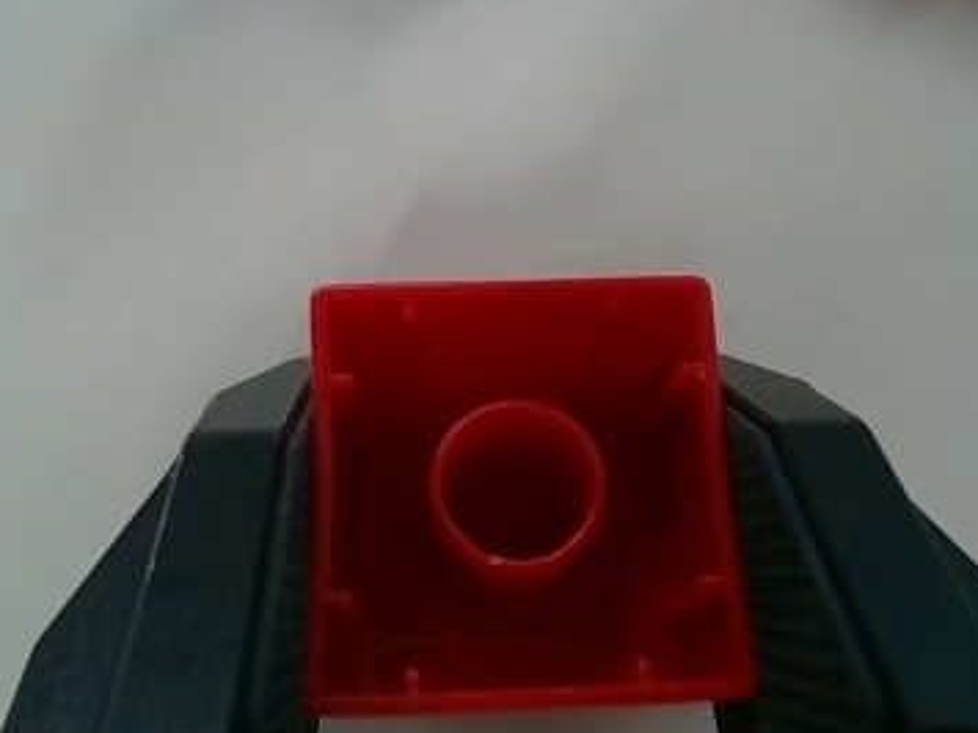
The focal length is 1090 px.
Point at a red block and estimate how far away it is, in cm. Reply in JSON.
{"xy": [527, 546], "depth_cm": 8.8}
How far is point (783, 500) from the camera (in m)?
0.070
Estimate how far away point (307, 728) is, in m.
0.072
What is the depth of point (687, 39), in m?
0.134
